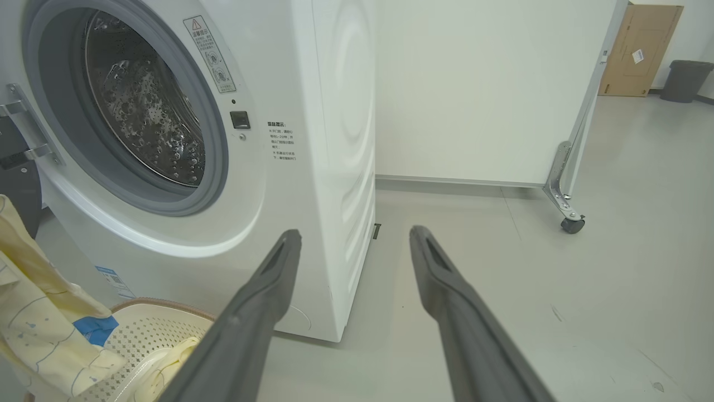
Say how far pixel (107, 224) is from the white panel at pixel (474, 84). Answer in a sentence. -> It comes to 95.0 cm.
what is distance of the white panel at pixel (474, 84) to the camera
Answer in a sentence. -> I'd say 82.0 cm.
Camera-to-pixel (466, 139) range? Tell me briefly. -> Roughly 91.1 cm from the viewpoint.
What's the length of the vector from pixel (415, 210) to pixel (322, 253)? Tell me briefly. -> Estimated: 61.5 cm.
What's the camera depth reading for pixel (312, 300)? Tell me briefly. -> Roughly 47.7 cm.
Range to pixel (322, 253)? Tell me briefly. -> Close to 40.8 cm.
